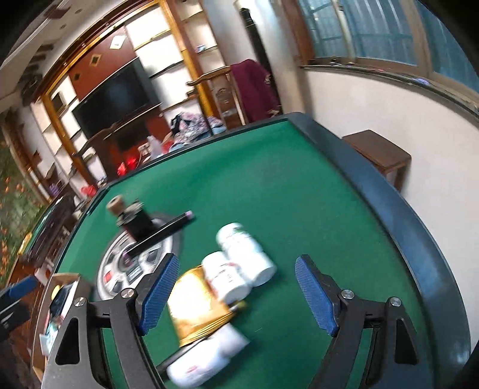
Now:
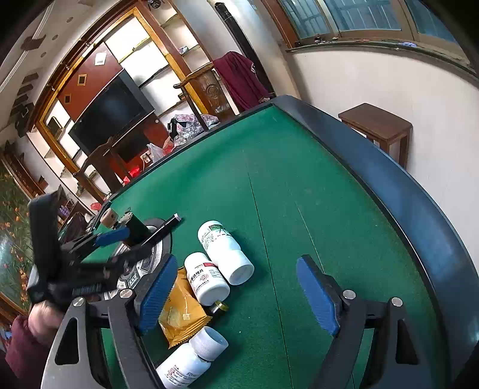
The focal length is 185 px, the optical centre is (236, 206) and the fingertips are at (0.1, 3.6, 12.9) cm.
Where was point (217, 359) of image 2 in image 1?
[236, 355]
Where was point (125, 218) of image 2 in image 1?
[133, 208]
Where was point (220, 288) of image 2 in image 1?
[242, 287]
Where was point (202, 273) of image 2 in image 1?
[226, 272]
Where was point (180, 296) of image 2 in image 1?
[198, 294]
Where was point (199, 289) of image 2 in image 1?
[223, 288]
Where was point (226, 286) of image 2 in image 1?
[247, 286]
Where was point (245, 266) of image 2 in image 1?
[269, 268]
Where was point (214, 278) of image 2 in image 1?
[237, 277]
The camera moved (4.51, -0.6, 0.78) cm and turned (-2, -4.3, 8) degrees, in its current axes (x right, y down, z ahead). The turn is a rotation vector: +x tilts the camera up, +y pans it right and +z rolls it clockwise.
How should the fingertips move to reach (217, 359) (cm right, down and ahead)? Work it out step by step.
In image 1: (236, 355)
Lens distortion: too large to triangulate
Estimated depth ≈ 13.1 cm
Right of the camera ≈ -1.8 cm
Down from the camera ≈ 14.6 cm
Offset = (right, down, depth) - fingertips = (-1.8, 14.6, 13.1) - (0.1, 3.6, 12.9) = (-1.9, 11.0, 0.2) cm
If I closed now, would that point be between the fingertips? no
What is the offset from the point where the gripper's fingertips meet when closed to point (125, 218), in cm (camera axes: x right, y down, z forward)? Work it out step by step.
In image 1: (133, 208)
Lens distortion: too large to triangulate
Estimated depth ≈ 29.3 cm
Right of the camera ≈ -20.3 cm
Down from the camera ≈ 2.2 cm
Offset = (right, down, depth) - fingertips = (-20.3, 2.2, 29.3) - (0.1, 3.6, 12.9) = (-20.4, -1.4, 16.4) cm
If I closed now, would that point be between the fingertips? no
